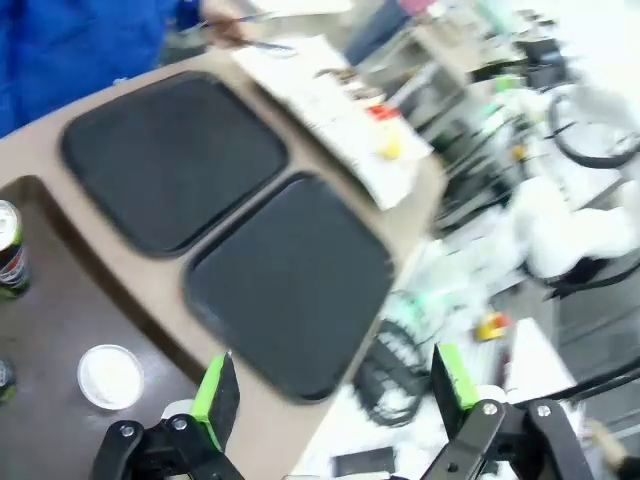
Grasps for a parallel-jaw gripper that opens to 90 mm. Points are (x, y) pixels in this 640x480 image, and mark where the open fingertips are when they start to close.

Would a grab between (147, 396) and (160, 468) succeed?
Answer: No

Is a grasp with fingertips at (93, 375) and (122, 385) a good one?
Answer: No

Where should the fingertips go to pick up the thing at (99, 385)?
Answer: [[69, 366], [147, 397]]

